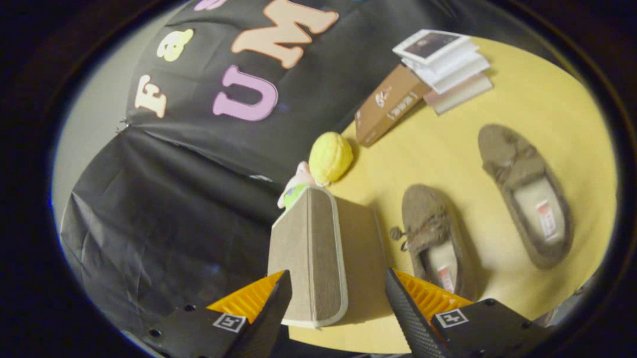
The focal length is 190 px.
[INFO] range to the surface at (294, 260) (cm): 27.0
[INFO] range to the surface at (386, 238) (cm): 34.3
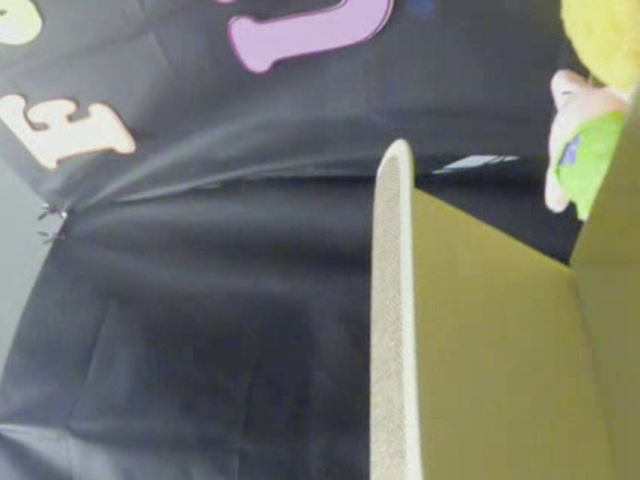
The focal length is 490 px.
[INFO] range to the surface at (107, 80) (cm): 97.8
[INFO] range to the surface at (313, 166) (cm): 113.8
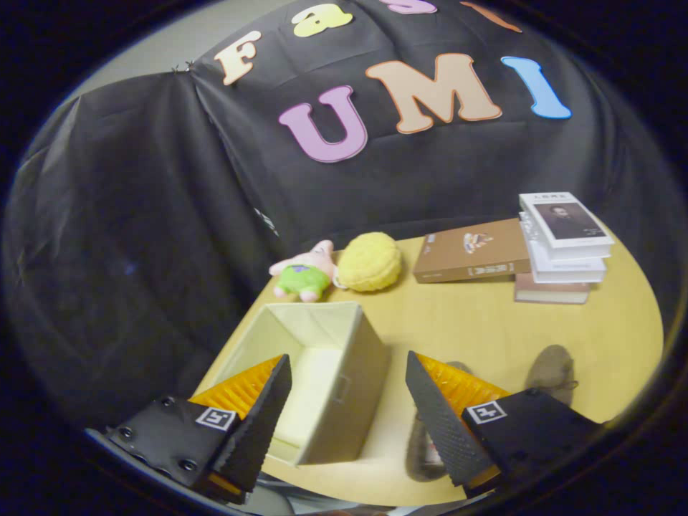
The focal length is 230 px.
[INFO] range to the surface at (297, 417) (cm): 32.3
[INFO] range to the surface at (518, 308) (cm): 36.2
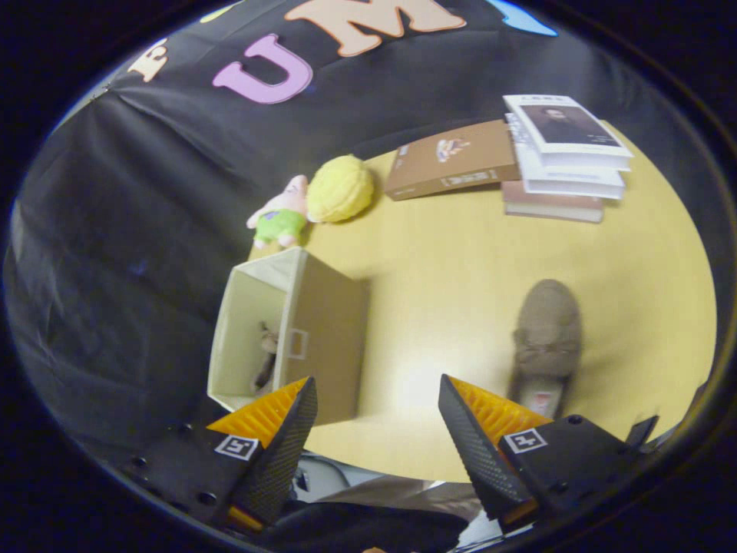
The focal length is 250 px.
[INFO] range to the surface at (437, 283) (cm): 38.0
[INFO] range to the surface at (413, 262) (cm): 42.2
